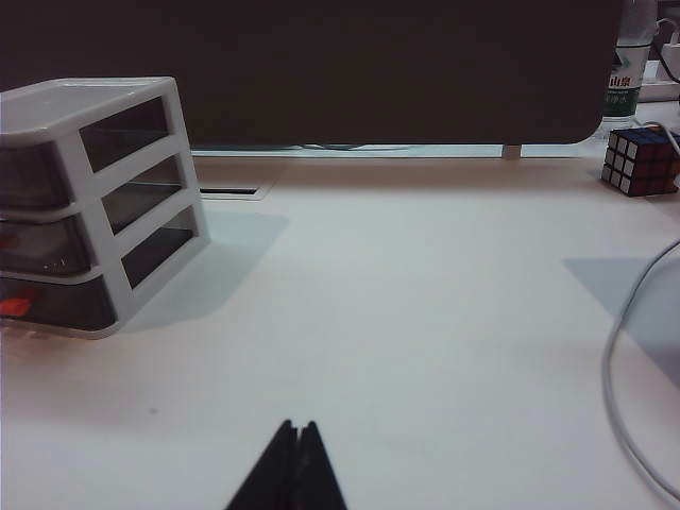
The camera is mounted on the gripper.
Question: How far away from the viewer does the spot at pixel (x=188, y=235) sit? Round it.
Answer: Looks like 47 cm.

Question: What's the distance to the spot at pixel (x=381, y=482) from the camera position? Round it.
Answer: About 25 cm from the camera.

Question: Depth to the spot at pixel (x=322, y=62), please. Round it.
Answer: 60 cm, roughly.

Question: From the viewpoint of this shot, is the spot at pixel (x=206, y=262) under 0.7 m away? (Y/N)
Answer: Y

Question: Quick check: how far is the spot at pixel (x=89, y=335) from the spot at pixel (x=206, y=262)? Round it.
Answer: I'd say 12 cm.

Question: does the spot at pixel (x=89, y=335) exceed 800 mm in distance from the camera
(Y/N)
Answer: N

